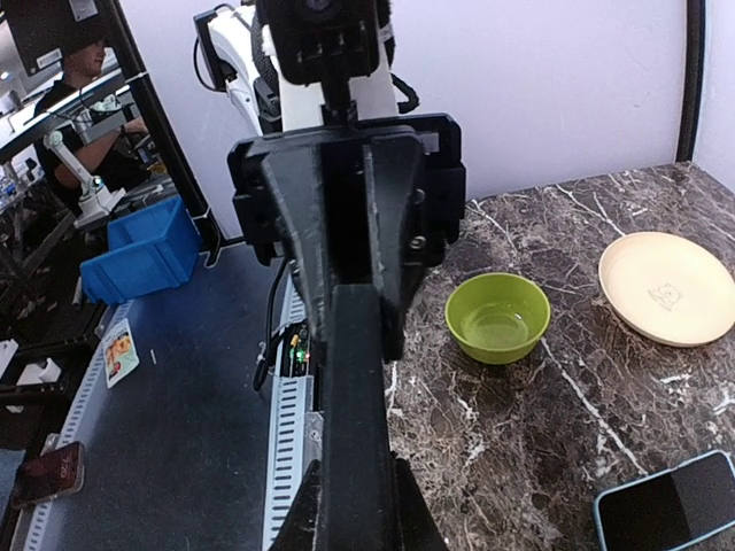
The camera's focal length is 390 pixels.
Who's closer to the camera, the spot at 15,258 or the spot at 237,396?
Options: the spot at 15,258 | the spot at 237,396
the spot at 237,396
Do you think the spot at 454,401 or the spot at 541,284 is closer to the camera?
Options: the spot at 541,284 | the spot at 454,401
the spot at 454,401
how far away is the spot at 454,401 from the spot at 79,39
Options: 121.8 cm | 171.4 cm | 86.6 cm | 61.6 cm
86.6 cm
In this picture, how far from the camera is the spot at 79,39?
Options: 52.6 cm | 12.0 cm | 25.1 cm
52.6 cm
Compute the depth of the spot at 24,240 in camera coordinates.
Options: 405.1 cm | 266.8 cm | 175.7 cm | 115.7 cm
266.8 cm
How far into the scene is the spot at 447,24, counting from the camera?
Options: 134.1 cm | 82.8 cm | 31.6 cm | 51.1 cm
51.1 cm
